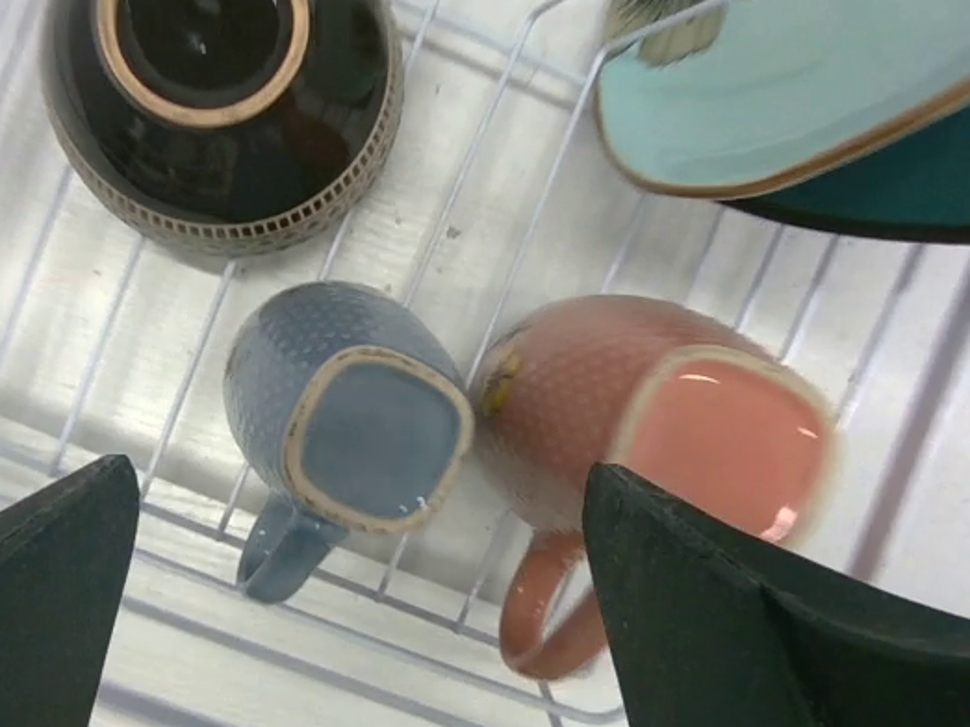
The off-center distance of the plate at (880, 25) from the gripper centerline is 116 millimetres right.
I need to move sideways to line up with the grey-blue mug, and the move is 3 millimetres left.
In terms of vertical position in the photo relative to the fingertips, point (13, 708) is further down.
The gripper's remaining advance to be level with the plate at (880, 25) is 91 millimetres.
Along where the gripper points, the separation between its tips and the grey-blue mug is 32 millimetres.
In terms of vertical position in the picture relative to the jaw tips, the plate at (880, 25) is further up.
